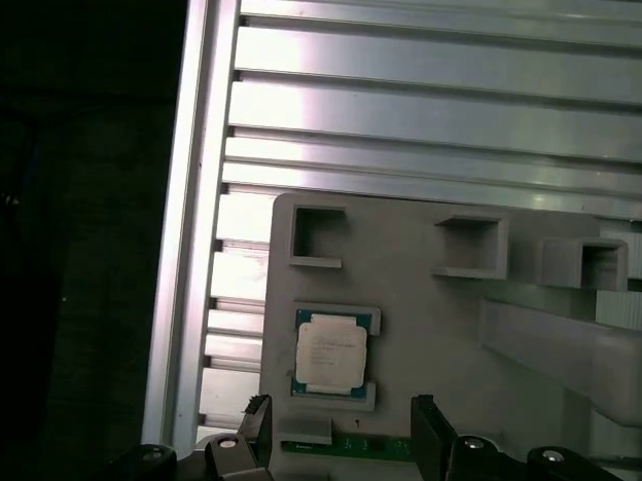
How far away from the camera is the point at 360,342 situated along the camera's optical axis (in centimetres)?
25.2

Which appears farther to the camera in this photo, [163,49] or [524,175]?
[163,49]

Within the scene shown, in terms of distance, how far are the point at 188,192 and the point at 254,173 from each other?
4.7 cm

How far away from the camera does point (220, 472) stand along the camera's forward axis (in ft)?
0.31

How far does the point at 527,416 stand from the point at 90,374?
1.16 metres

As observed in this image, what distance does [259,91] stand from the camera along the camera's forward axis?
0.28m

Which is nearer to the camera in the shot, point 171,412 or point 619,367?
point 619,367

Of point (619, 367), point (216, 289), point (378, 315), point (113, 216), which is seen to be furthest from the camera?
point (113, 216)

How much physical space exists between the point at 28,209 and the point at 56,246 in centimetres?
13.4

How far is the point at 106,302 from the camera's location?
1.11 m

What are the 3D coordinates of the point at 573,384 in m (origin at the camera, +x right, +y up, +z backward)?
(0.099, -0.057, -0.158)

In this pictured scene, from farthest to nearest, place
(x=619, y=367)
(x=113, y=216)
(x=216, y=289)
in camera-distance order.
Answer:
(x=113, y=216)
(x=216, y=289)
(x=619, y=367)

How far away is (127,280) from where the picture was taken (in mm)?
1109

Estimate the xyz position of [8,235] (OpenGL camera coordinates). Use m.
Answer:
(-0.856, 0.013, -1.096)

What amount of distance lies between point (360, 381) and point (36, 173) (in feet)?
4.07

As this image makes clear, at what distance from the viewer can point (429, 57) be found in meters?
0.28

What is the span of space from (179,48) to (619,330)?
1.24 m

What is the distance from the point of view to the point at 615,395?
131 mm

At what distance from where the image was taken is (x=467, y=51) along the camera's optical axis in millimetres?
282

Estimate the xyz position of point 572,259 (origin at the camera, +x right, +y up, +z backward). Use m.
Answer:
(0.143, -0.011, -0.231)

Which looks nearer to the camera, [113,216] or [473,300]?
[473,300]

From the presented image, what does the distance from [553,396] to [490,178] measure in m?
0.15

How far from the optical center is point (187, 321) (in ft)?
0.91
